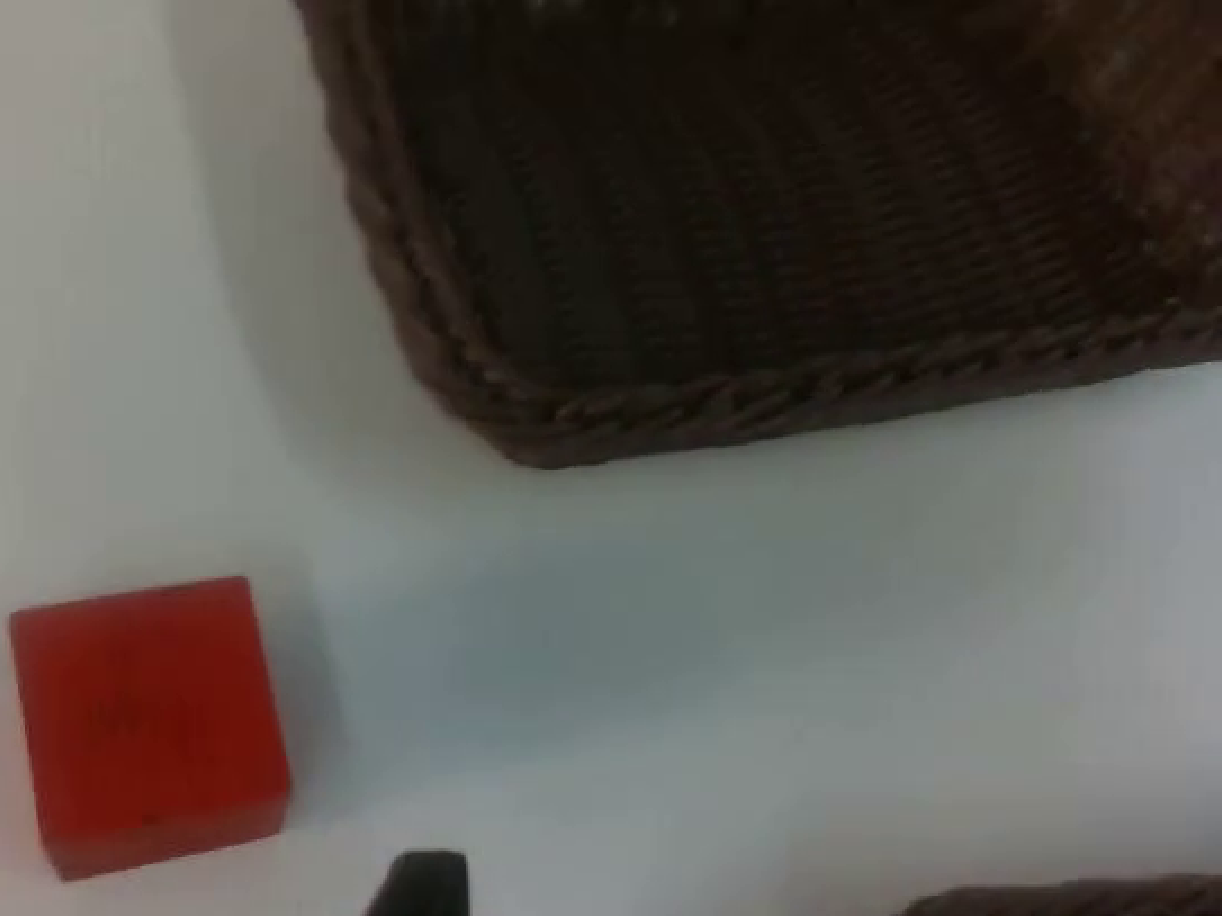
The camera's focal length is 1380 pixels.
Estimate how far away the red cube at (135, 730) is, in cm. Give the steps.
True span ~ 4.9 cm
Opposite edges: (26, 748), (277, 708)
Span in the image = sqrt((277 - 26)**2 + (748 - 708)**2) = 254 px
Depth = focal length * true span / span in the image = 1380 * 4.9 / 254 = 26.6 cm
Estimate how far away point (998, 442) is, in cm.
41.2
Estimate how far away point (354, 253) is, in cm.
39.3
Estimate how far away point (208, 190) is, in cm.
39.2
